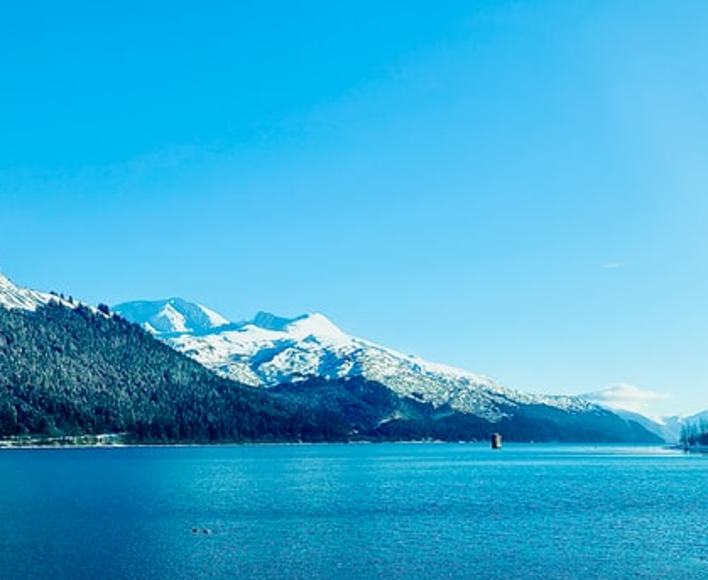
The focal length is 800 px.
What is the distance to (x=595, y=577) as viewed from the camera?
178ft

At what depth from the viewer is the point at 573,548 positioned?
6647cm

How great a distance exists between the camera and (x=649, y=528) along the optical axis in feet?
258

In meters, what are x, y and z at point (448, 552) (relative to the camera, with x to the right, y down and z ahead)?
(7.81, 21.46, 66.02)

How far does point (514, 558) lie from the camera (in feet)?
203

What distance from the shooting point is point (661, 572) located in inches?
2185

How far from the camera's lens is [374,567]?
198 feet

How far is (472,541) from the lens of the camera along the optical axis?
71.2 meters

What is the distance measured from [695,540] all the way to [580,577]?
2213 centimetres

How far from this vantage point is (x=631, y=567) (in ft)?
189

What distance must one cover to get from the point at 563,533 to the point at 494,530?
22.7 ft

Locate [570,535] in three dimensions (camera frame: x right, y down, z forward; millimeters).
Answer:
(20227, 22911, 74582)

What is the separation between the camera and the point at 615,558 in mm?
61410

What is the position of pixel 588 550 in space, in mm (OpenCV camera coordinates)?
(19318, 21403, 65594)
